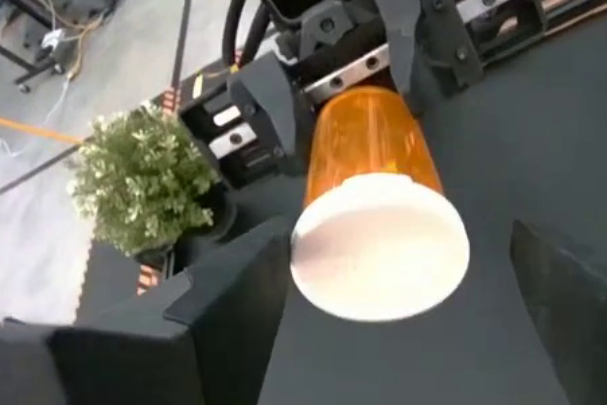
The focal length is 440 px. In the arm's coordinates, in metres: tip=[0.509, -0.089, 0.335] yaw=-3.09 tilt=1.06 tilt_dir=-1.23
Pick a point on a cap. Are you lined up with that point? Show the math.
Cap: at (381, 252)
Spot straight below the gripper: (400, 243)
Offset right in the image ≈ -0.005 m
Offset up in the image ≈ -0.003 m
Image right, in the arm's axes = (cos(yaw), sin(yaw)) = (cos(-3.09), sin(-3.09)) = (-0.999, -0.052)
Image up, in the arm's axes = (-sin(yaw), cos(yaw)) = (0.052, -0.999)
Move = offset right × image right + offset up × image up = -0.005 × (-0.999, -0.052) + (-0.003) × (0.052, -0.999) = (0.005, 0.003) m
Goal = tip + move = (0.509, -0.089) + (0.005, 0.003) = (0.514, -0.086) m
Length of the move = √(0.005² + 0.003²) = 0.006 m
Lined up (within 0.02 m)? 0.006 < 0.02, so yes
